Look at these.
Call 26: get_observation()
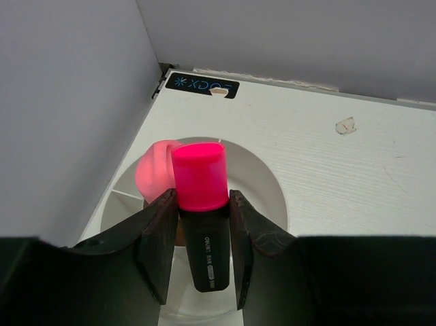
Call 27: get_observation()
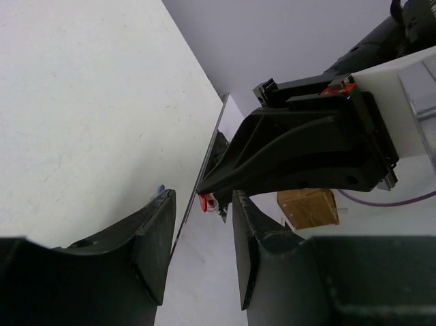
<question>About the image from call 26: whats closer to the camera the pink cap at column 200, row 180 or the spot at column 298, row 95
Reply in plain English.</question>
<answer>Between the pink cap at column 200, row 180 and the spot at column 298, row 95, the lens is nearest to the pink cap at column 200, row 180.</answer>
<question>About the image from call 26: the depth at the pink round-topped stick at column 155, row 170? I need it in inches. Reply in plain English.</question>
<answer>The camera depth at the pink round-topped stick at column 155, row 170 is 5.9in.</answer>
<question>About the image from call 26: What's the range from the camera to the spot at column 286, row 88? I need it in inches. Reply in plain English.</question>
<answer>The camera depth at the spot at column 286, row 88 is 15.2in.</answer>
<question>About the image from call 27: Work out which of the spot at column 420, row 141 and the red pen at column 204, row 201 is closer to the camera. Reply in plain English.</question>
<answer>Of the spot at column 420, row 141 and the red pen at column 204, row 201, the one in front from the camera's view is the spot at column 420, row 141.</answer>
